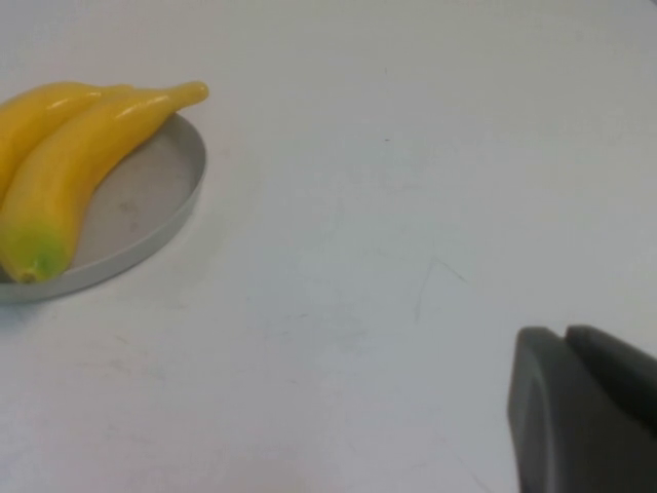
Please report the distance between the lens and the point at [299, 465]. Roughly 25.1 cm from the viewpoint.
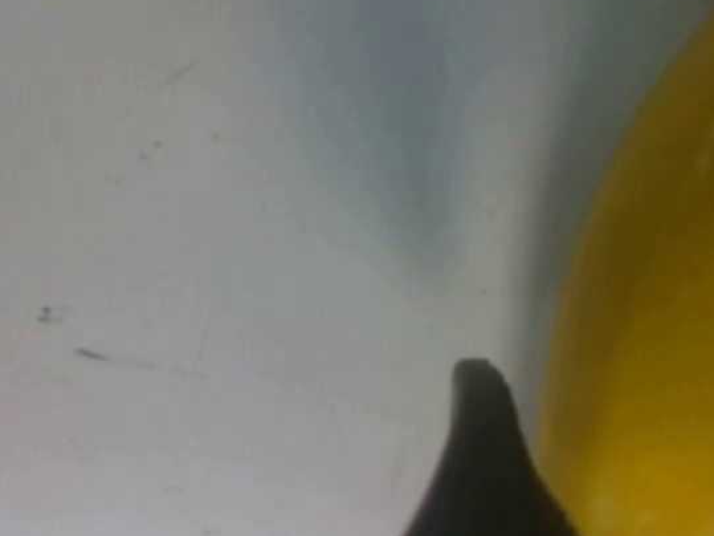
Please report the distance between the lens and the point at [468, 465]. Roughly 8.5 cm from the viewpoint.
